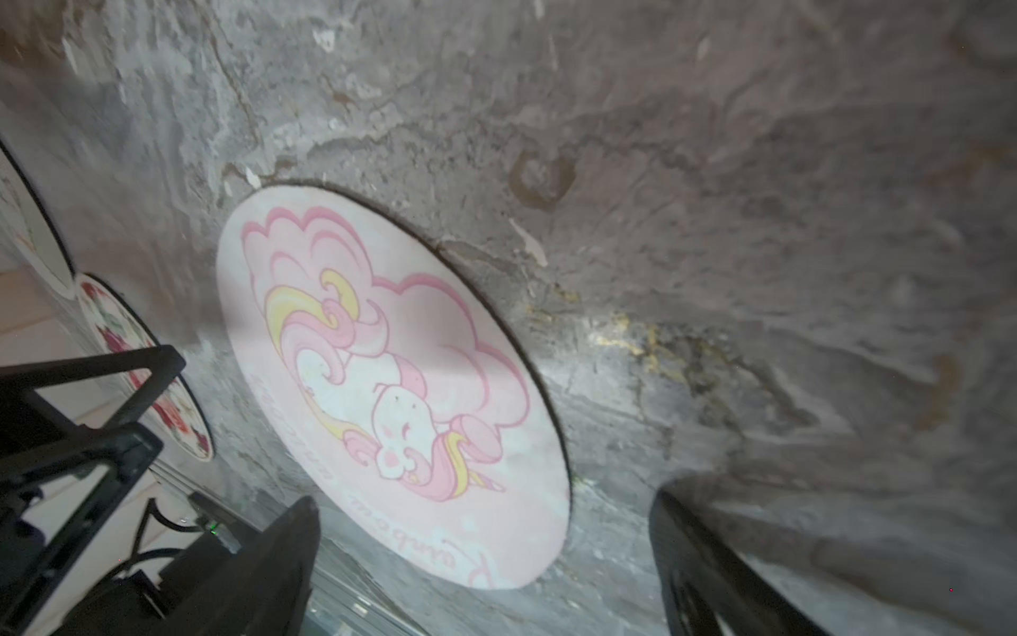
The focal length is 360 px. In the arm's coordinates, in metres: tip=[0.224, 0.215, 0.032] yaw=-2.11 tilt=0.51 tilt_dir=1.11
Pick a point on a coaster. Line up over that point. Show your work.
Coaster: pixel (393, 387)
Going straight down, the gripper lands at: (528, 454)
Gap right in the image ~ -0.055 m
Gap up in the image ~ 0.003 m
Image right, in the arm's axes = (cos(yaw), sin(yaw)) = (cos(-2.11), sin(-2.11)) = (-0.513, -0.858)
Image up, in the arm's axes = (-sin(yaw), cos(yaw)) = (0.858, -0.513)
Move = gap right * image right + gap up * image up = -0.055 * (-0.513, -0.858) + 0.003 * (0.858, -0.513) = (0.031, 0.046) m
Target = tip + move = (0.224, 0.215) + (0.031, 0.046) = (0.255, 0.261) m
Length of the move = sqrt(0.031**2 + 0.046**2) = 0.055 m
Already lined up (within 0.02 m)? 0.055 >= 0.02, so no
